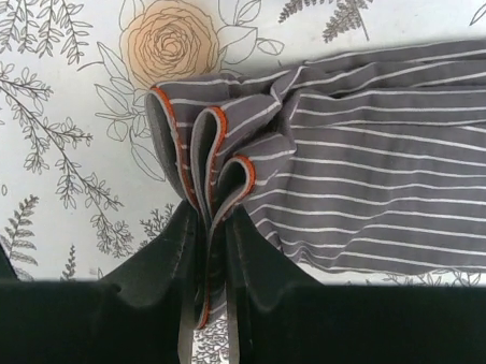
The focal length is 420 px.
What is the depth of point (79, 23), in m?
0.174
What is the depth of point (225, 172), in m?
0.119
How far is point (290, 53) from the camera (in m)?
0.167
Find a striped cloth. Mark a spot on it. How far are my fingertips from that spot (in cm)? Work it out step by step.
Where the fingertips would meet: pixel (212, 209), depth ≈ 14.9 cm
Striped cloth: pixel (401, 160), depth ≈ 16.0 cm
Forward = object depth - fingertip depth = 16.0 - 14.9 = 1.1 cm
Right of the fingertips ≈ 7.2 cm
Down from the fingertips ≈ -1.7 cm
Straight-line distance = sqrt(forward^2 + right^2 + down^2) = sqrt(1.1^2 + 7.2^2 + (-1.7)^2) = 7.5 cm
